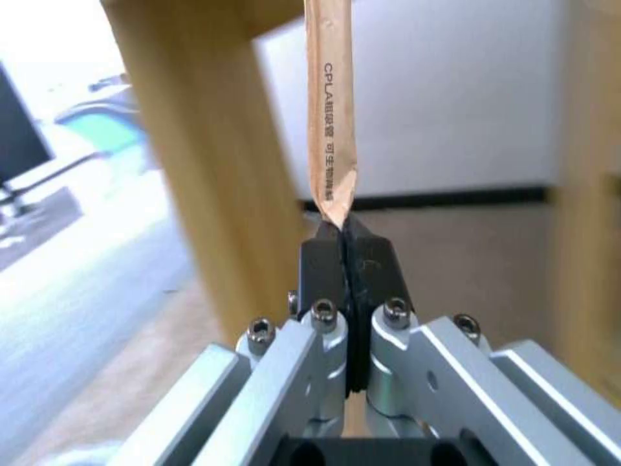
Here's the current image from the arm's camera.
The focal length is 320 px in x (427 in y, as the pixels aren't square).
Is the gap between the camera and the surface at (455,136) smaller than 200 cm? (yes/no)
Yes
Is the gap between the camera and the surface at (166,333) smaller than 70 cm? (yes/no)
No
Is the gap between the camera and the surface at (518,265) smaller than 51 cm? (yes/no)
No
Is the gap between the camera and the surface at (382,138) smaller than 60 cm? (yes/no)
No
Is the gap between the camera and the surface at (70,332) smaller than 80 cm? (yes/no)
No
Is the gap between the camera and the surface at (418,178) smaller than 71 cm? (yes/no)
No
